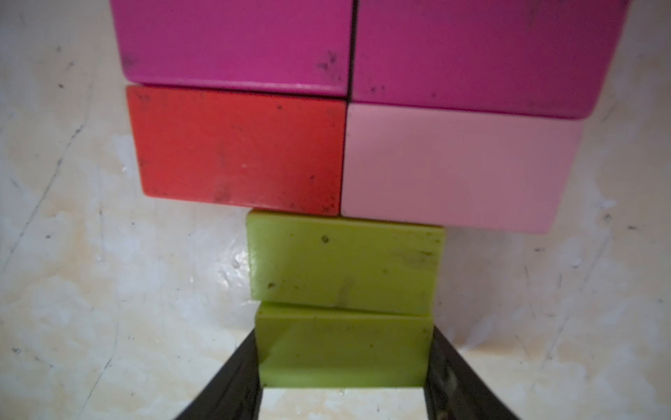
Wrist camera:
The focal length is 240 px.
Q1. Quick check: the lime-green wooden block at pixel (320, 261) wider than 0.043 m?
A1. No.

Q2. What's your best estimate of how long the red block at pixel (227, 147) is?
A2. 0.060 m.

